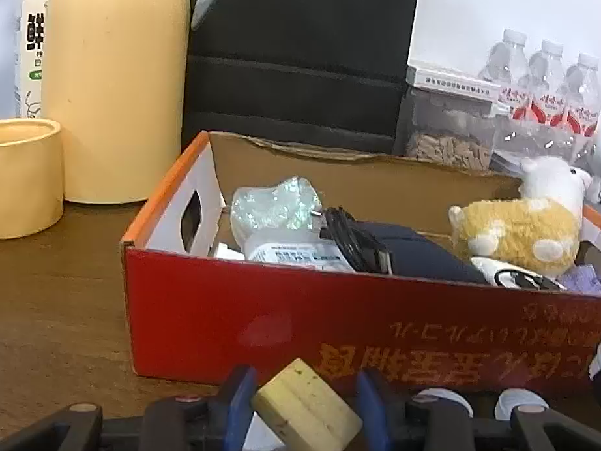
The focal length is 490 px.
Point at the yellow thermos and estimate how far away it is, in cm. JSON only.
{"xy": [115, 57], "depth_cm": 35.7}
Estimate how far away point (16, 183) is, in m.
0.32
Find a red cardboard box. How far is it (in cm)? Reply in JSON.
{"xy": [311, 324], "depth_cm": 20.9}
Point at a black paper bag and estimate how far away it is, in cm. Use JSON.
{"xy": [304, 23], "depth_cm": 48.9}
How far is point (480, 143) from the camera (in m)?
0.53
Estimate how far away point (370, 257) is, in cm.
26.2
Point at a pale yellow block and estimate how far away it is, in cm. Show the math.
Position in the image: (304, 412)
Edge pixels: (281, 439), (332, 389)
Apparent span = √((332 - 281)² + (439 - 389)²) = 71 px
Real span ≈ 2.2 cm
Distance from the camera = focal length × real span / apparent span = 490 × 2.2 / 71 = 15.2 cm
